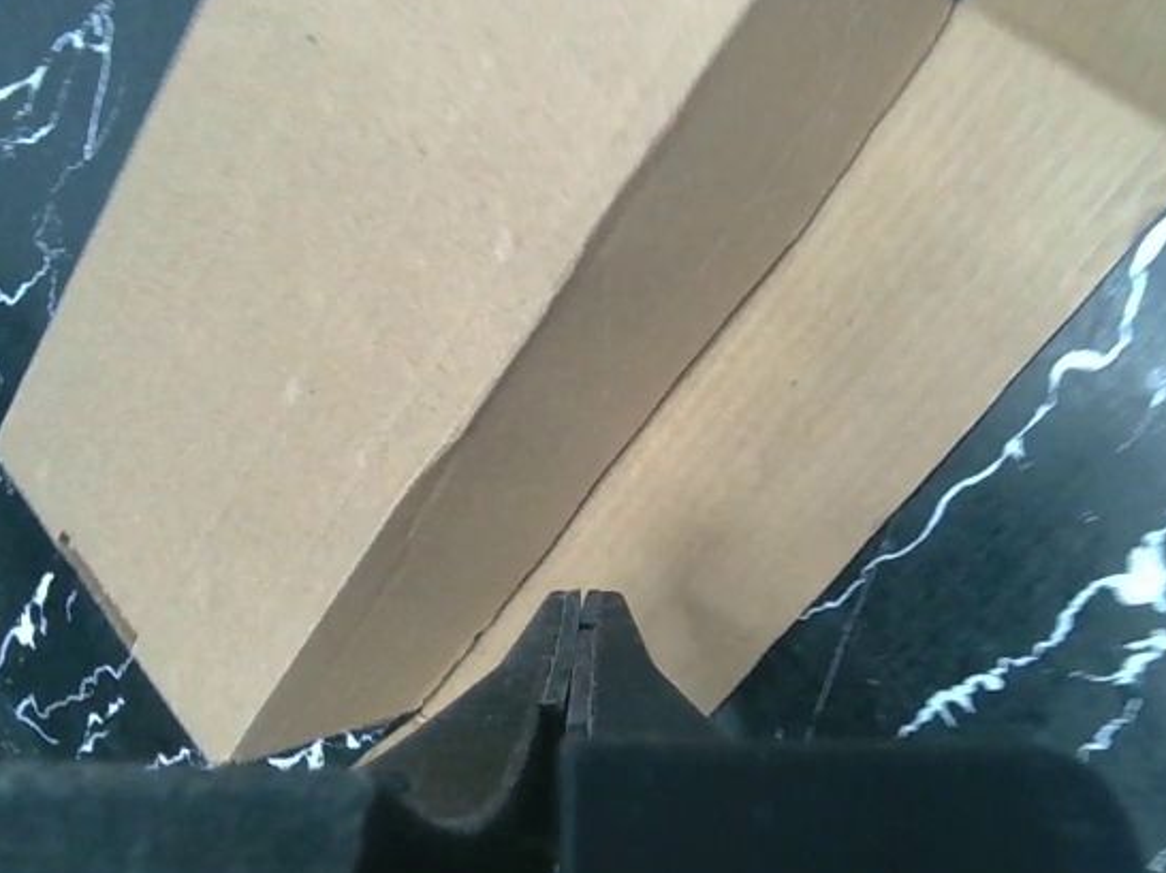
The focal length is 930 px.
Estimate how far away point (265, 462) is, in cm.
15.5
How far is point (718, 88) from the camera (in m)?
0.125
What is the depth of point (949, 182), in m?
0.158
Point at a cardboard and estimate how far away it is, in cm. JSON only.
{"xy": [473, 184], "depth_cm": 13.7}
